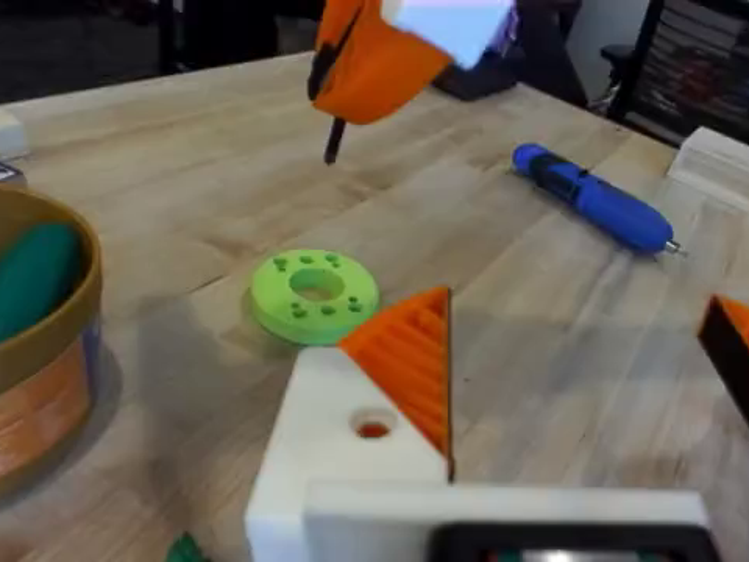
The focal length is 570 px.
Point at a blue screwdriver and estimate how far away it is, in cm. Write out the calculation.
Pixel: (612, 209)
Opposite edges: (518, 147), (678, 252)
Size in the image = sqrt((678 - 518)**2 + (252 - 147)**2) = 191 px
True size ~ 21.5 cm
Distance from the camera = focal length * true size / size in the image = 570 * 21.5 / 191 = 64.2 cm
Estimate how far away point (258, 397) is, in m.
0.340
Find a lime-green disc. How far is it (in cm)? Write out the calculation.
Pixel: (314, 289)
Opposite edges: (252, 297), (378, 297)
Size in the image = 378 - 252 = 126 px
True size ~ 8.6 cm
Distance from the camera = focal length * true size / size in the image = 570 * 8.6 / 126 = 38.9 cm
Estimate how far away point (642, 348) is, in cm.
46.8
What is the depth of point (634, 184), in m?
0.742
